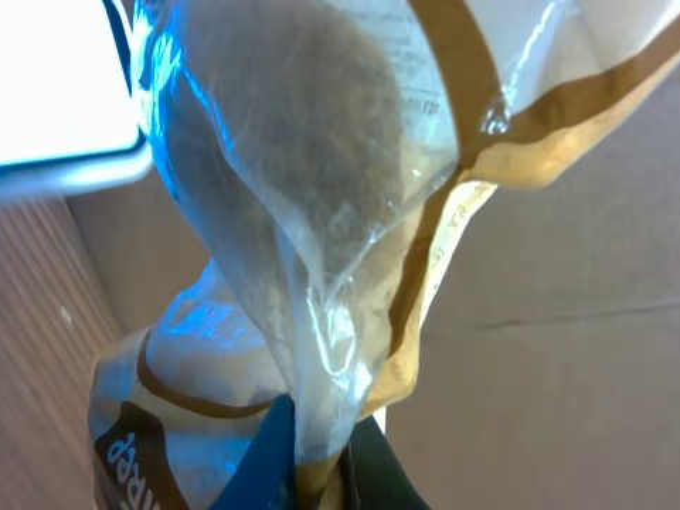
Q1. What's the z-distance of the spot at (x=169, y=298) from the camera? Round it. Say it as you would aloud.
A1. Thirty-one centimetres

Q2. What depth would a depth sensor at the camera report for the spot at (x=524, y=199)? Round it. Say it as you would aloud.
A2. Twenty-six centimetres

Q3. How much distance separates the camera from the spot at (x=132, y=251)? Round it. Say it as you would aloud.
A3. Twenty-nine centimetres

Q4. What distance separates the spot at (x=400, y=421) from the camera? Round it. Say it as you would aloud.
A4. Thirty-three centimetres

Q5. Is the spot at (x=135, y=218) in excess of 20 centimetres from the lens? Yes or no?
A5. Yes

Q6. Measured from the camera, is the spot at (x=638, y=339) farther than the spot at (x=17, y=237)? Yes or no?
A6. Yes

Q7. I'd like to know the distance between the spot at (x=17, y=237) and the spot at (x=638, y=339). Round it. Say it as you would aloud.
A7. Thirty-six centimetres

